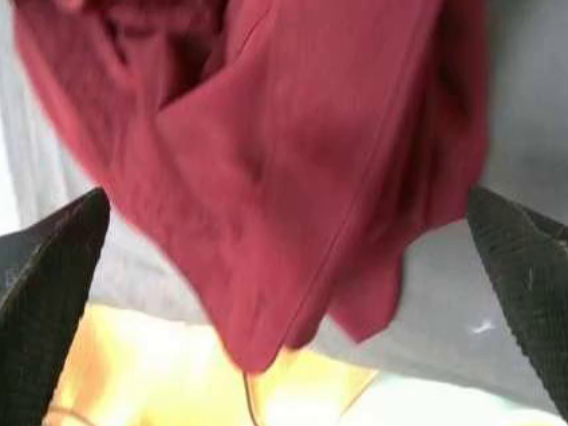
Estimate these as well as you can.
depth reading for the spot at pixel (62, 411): 46.3 inches
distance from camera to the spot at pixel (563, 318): 3.5 inches
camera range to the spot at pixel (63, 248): 3.6 inches
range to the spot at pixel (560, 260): 3.5 inches
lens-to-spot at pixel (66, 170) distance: 13.0 inches
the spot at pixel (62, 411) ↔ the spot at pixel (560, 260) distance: 53.0 inches
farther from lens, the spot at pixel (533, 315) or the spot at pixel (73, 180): the spot at pixel (73, 180)
